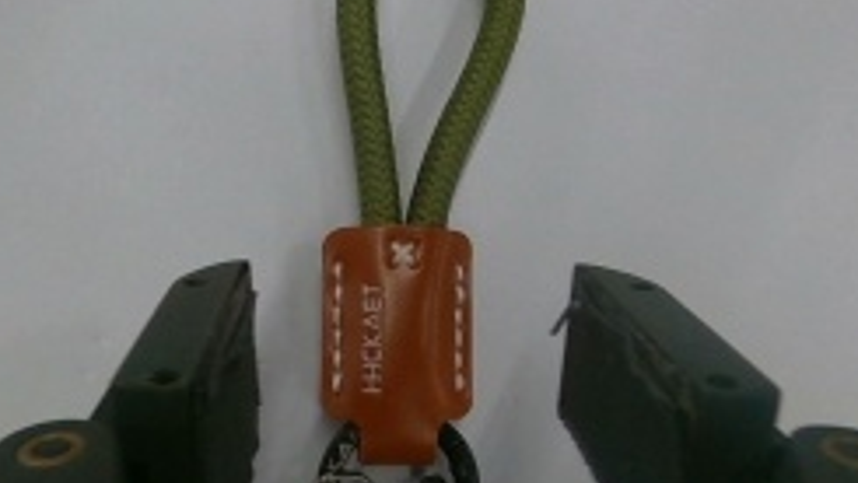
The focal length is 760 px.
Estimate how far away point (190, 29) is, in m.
0.13
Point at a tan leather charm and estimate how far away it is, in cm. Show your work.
Pixel: (397, 267)
Edge pixels: (395, 225), (395, 463)
Apparent size = 463 - 225 = 238 px
True size: about 4.0 cm
Distance from the camera = focal length * true size / apparent size = 760 * 4.0 / 238 = 12.8 cm
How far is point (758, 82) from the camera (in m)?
0.15
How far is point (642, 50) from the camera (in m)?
0.15
